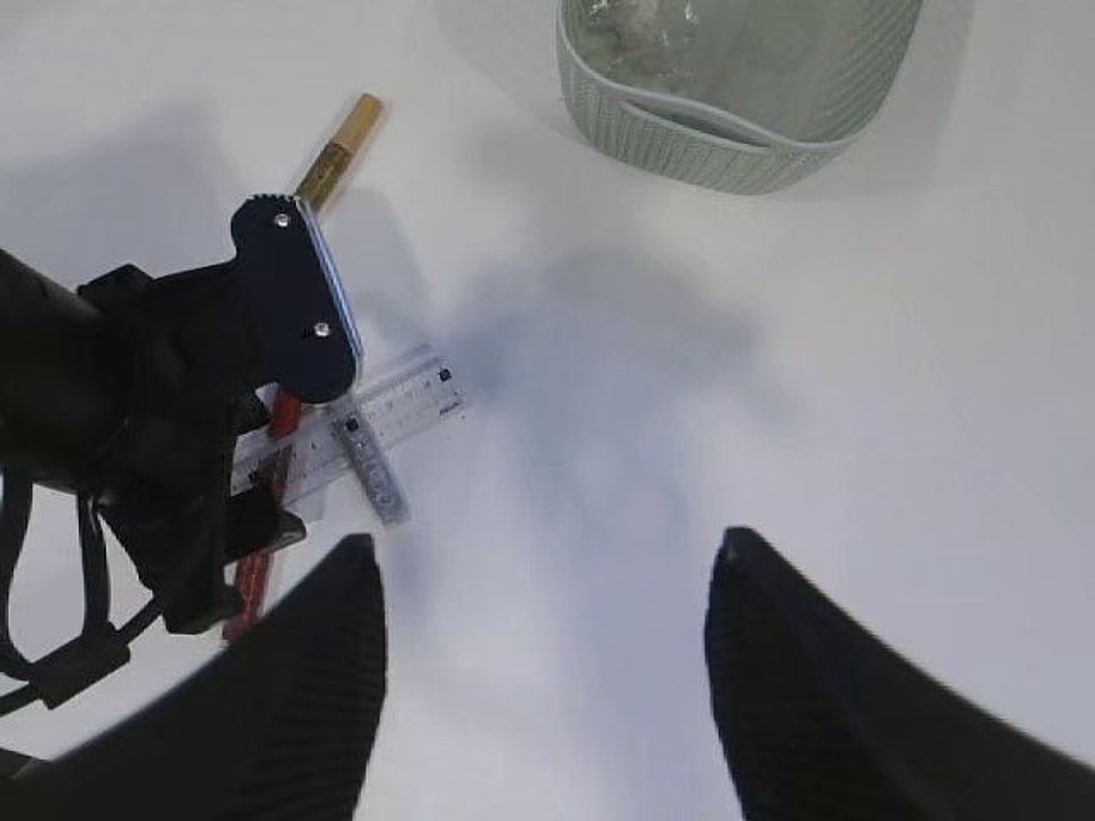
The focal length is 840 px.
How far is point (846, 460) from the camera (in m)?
0.423
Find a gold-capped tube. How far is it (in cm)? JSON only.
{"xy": [339, 144], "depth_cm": 42.8}
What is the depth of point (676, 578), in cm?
40.9
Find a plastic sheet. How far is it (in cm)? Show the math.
Pixel: (642, 26)
Opposite edges: (587, 47), (693, 47)
Size in the image = 693 − 587 = 106 px
Physical size ≈ 5.5 cm
Depth = focal length × physical size ÷ size in the image = 840 × 5.5 ÷ 106 = 43.6 cm
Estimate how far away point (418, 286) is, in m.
0.429
